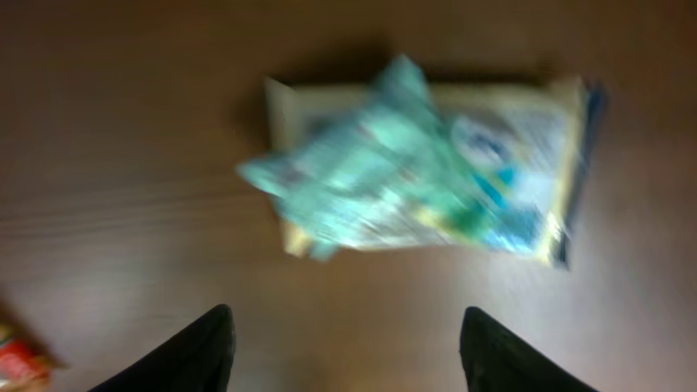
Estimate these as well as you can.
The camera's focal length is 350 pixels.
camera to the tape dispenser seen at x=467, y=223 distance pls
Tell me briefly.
I can't spot any tape dispenser.
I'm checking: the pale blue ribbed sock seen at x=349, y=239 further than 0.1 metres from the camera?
No pale blue ribbed sock in view, so I can't say.
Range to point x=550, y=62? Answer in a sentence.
Seen from the camera, point x=550, y=62 lies at a depth of 0.251 metres.
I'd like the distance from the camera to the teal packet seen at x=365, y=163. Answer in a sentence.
The photo places the teal packet seen at x=365, y=163 at a depth of 0.223 metres.
